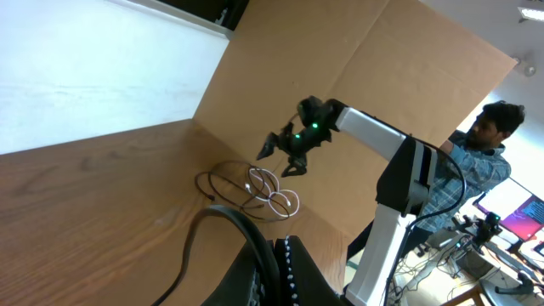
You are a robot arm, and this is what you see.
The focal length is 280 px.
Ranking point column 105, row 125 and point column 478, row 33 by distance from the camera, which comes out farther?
Point column 478, row 33
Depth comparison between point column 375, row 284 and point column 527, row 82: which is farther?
Point column 527, row 82
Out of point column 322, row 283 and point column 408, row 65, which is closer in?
Point column 322, row 283
